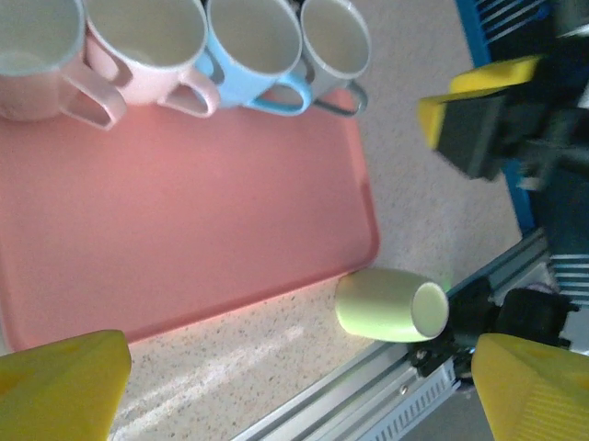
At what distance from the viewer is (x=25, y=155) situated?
28.2 centimetres

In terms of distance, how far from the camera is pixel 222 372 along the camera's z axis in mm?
347

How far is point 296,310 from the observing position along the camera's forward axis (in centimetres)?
39.7

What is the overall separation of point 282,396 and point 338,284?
5.40 inches

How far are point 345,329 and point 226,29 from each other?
335 mm

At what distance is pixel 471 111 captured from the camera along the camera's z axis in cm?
22.5

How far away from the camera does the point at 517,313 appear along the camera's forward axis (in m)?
0.416

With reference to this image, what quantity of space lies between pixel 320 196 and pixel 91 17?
0.903ft

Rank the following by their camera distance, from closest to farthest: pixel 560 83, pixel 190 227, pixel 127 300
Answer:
pixel 560 83, pixel 127 300, pixel 190 227

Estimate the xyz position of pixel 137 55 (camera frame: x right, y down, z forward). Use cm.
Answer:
(-10.6, -11.1, 24.0)

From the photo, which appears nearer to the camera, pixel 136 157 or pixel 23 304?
pixel 23 304

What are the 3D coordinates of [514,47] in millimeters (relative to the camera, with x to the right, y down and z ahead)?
(392, -308, 630)

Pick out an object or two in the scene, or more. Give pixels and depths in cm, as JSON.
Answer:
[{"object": "pink mug", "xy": [147, 37], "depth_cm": 25.9}, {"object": "cream mug", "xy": [37, 46], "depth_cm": 20.4}, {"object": "blue mug", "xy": [253, 41], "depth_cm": 30.3}, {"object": "light green mug", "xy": [391, 305], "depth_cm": 35.6}]

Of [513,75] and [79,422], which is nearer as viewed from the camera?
[79,422]

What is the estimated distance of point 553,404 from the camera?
65 mm

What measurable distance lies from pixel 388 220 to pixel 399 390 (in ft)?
0.724

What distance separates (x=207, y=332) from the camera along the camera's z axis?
0.344 metres

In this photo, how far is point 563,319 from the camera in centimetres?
39.7
